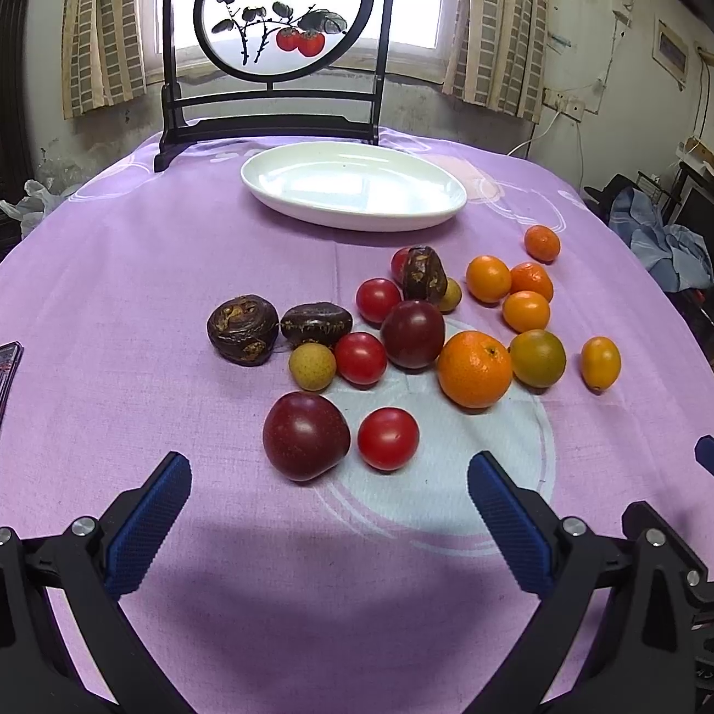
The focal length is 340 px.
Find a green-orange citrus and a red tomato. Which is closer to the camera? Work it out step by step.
Green-orange citrus: pixel (537, 358), depth ≈ 18.3 cm
Red tomato: pixel (387, 438), depth ≈ 15.0 cm
Comparison: 15.0 < 18.3
Closer: red tomato
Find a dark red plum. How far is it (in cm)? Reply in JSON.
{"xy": [306, 435], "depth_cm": 13.6}
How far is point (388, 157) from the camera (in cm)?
40.7
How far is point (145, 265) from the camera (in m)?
0.254
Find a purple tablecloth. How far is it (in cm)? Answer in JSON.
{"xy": [114, 275], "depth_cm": 24.5}
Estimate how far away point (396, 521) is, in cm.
14.4
